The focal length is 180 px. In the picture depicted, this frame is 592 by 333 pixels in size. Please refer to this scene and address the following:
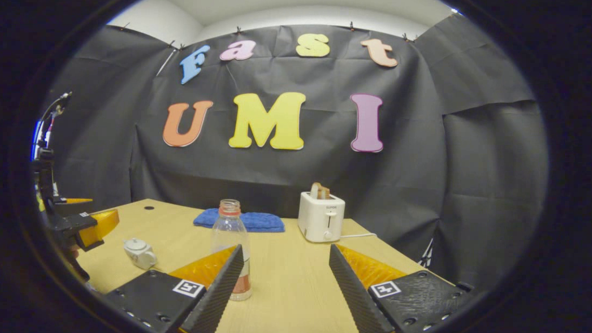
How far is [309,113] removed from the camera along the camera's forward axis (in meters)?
0.728

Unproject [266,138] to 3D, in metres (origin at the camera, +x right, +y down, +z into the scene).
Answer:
(-0.127, -0.139, 0.744)

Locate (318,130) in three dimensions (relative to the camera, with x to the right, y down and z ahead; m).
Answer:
(0.097, -0.176, 0.718)

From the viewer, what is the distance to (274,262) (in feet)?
1.263

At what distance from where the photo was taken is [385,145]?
665mm

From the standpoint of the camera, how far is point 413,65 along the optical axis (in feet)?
2.042

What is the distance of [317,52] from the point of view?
768mm

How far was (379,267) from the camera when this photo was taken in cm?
9.0

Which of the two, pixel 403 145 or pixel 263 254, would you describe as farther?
pixel 403 145

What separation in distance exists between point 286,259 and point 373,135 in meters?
0.610

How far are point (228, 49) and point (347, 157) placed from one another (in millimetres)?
1082

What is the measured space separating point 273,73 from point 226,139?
45.4 cm

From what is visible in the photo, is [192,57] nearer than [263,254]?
No

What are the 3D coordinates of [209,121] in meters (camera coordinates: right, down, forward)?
(-0.441, -0.263, 0.784)

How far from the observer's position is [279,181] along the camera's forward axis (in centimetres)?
72.9

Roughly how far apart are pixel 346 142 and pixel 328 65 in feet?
1.605

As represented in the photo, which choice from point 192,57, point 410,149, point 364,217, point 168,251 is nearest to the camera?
point 168,251

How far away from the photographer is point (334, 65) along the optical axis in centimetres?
74.8

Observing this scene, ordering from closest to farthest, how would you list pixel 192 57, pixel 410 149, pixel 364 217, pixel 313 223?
pixel 313 223 < pixel 410 149 < pixel 364 217 < pixel 192 57

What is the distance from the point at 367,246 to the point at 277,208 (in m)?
0.425

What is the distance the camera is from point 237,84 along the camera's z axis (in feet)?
2.594

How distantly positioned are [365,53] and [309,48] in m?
0.317

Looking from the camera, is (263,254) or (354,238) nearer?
(263,254)
